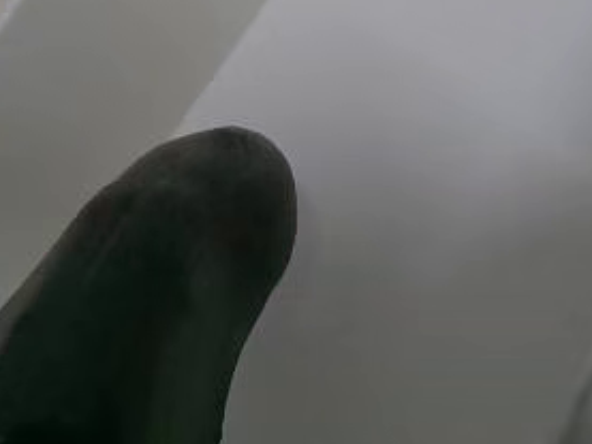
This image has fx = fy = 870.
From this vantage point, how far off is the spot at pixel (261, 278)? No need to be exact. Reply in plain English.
The camera sees the spot at pixel (261, 278) at a depth of 9 cm.
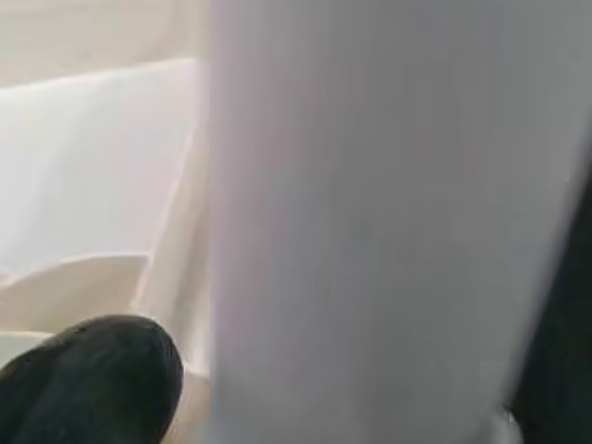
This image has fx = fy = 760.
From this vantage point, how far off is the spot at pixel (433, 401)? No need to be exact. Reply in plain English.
The camera sees the spot at pixel (433, 401) at a depth of 8 cm.
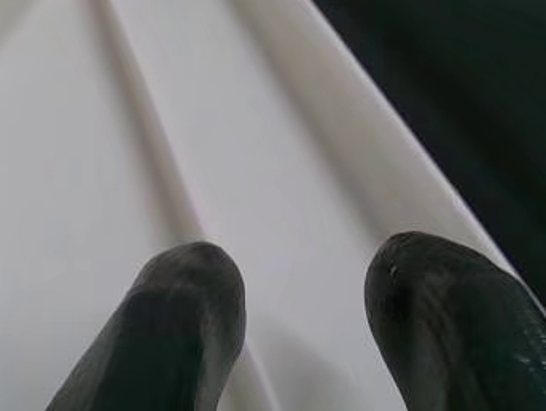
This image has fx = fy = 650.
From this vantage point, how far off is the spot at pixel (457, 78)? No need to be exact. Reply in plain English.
The camera sees the spot at pixel (457, 78) at a depth of 18 cm.
